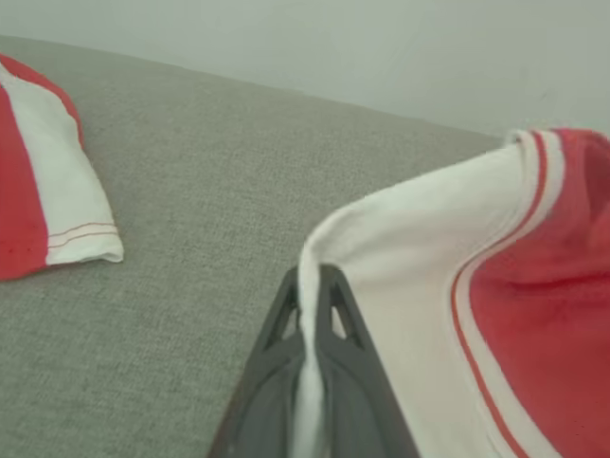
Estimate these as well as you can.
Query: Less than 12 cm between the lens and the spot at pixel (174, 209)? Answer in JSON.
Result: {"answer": false}
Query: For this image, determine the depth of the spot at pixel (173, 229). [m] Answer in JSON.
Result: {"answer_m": 0.207}
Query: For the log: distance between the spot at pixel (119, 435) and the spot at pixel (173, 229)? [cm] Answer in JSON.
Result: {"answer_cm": 9.6}
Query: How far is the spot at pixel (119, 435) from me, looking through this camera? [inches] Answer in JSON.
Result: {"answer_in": 5.3}
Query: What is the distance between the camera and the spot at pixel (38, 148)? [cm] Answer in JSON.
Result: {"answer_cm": 19.2}
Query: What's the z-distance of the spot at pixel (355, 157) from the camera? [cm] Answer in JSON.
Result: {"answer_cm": 28.8}
